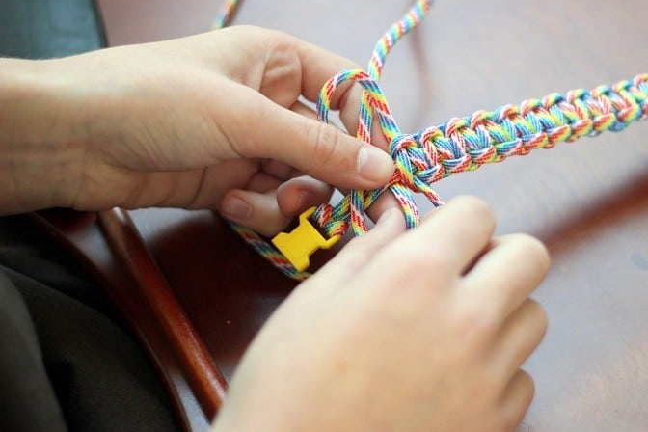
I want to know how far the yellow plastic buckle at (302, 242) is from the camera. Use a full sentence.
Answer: Along the camera's viewing axis, the yellow plastic buckle at (302, 242) is 13.3 in out.
